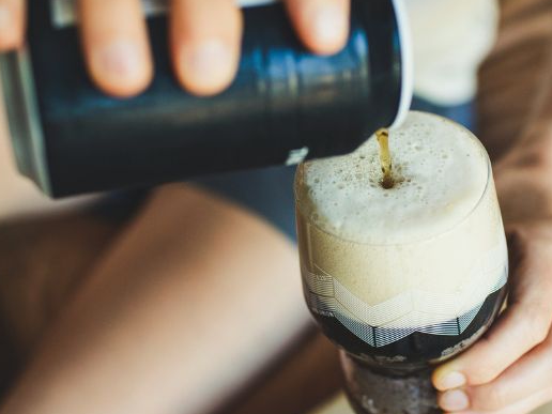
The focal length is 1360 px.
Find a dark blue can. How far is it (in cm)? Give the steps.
Position in the image: (195, 126)
Edges: (9, 113), (407, 62)
Size in the image = √((407 - 9)² + (113 - 62)²) = 401 px
Real size ≈ 11.8 cm
Distance = focal length · real size / size in the image = 1360 · 11.8 / 401 = 40.0 cm
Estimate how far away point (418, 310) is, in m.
0.448
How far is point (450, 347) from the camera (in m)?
0.466
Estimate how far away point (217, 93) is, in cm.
39.5
